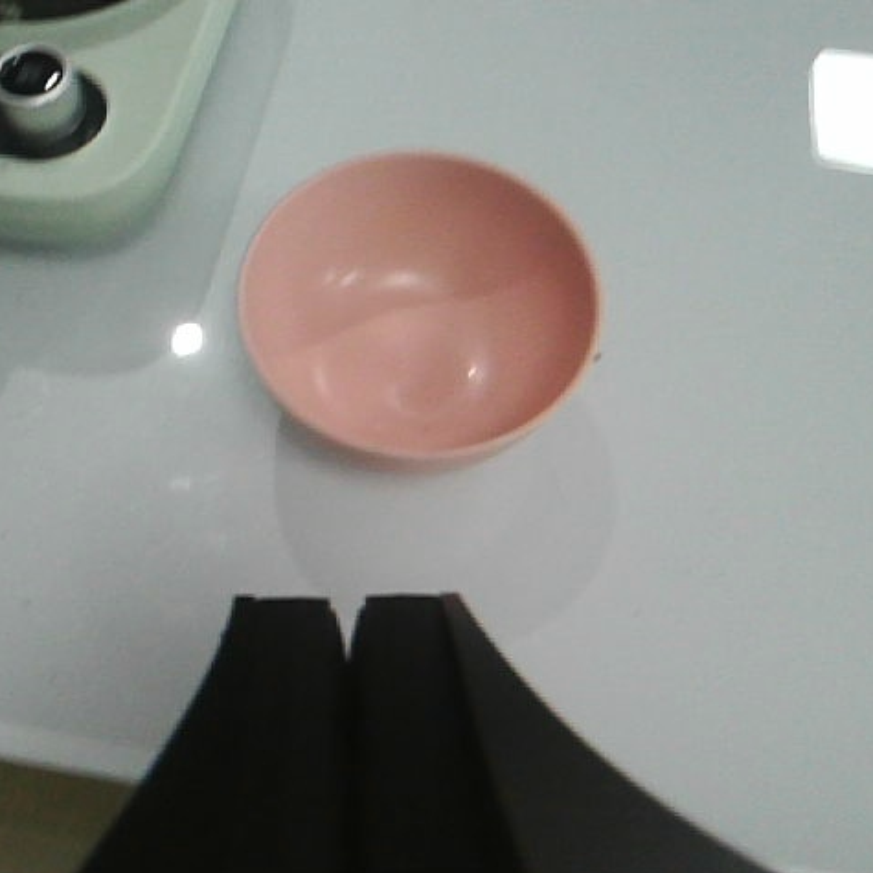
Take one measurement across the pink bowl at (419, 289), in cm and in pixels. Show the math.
True size: about 13.3 cm
Opposite edges: (239, 306), (598, 306)
Size in pixels = 598 - 239 = 359 px
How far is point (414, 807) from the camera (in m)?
0.076
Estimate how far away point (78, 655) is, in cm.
33.1
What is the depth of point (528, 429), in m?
0.311
